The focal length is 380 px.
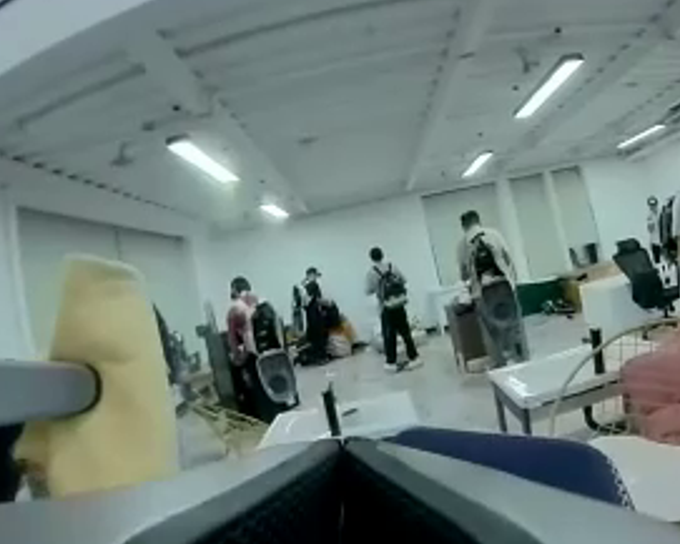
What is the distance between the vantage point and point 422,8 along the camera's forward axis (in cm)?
204.6

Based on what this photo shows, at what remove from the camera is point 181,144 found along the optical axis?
2608 millimetres

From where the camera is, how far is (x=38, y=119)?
2219 mm

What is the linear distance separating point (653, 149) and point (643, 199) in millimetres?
888

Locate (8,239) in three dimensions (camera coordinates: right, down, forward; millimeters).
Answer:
(-2830, -239, 2628)

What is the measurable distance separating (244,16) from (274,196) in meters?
3.179

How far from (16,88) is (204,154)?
4.925 feet

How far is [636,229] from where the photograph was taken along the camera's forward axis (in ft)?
15.887

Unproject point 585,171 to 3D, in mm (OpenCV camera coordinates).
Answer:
(3654, -1456, 4886)

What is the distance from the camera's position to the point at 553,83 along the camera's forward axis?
2656mm

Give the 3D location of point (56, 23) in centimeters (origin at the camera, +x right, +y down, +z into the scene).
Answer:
(-137.4, -117.0, 134.9)

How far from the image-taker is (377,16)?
2060 millimetres

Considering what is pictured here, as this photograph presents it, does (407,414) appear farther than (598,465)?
Yes

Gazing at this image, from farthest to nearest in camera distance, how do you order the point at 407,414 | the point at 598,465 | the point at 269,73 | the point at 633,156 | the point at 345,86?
the point at 633,156 → the point at 345,86 → the point at 269,73 → the point at 407,414 → the point at 598,465

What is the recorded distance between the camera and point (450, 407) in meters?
3.282

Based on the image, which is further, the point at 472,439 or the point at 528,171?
the point at 528,171

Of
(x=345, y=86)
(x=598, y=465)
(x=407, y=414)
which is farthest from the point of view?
(x=345, y=86)

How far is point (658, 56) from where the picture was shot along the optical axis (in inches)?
112.41

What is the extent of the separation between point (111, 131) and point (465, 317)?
3.962m

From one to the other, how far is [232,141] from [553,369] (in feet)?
10.168

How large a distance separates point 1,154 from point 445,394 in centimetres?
460.7

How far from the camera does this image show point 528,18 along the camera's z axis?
223.8 cm

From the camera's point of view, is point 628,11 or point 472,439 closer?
point 472,439
